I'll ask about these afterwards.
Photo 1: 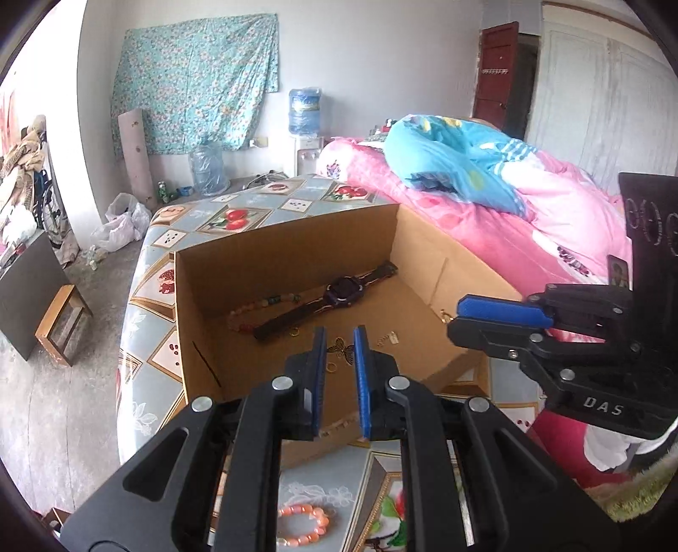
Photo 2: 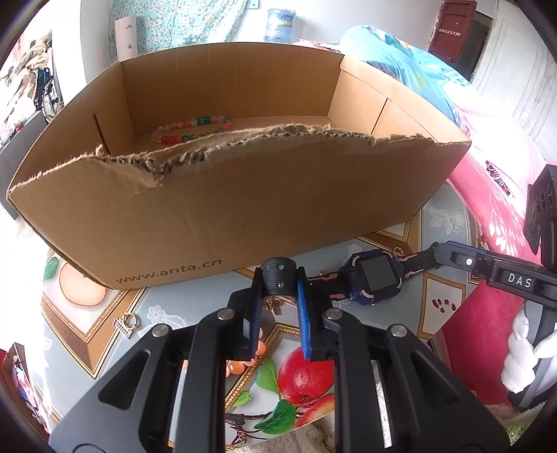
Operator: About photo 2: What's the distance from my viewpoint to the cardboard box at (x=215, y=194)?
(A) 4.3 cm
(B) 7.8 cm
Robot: B
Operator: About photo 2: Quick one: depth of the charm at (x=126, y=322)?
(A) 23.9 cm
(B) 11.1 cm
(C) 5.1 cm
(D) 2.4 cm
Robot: B
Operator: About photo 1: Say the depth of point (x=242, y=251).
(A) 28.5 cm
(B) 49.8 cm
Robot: A
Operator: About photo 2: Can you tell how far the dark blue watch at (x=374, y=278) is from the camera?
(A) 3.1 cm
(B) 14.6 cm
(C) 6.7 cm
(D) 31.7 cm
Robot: B
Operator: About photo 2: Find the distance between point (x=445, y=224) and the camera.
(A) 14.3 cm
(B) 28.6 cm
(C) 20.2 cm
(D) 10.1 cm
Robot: C
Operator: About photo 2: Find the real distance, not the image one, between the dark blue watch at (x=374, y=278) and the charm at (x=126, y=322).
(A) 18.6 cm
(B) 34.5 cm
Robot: A
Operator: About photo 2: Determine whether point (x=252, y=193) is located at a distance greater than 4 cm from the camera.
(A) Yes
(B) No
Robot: A
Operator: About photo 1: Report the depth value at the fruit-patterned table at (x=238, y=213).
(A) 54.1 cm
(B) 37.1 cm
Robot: A
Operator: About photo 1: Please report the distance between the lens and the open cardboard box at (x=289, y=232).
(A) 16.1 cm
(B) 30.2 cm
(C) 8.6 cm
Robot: B
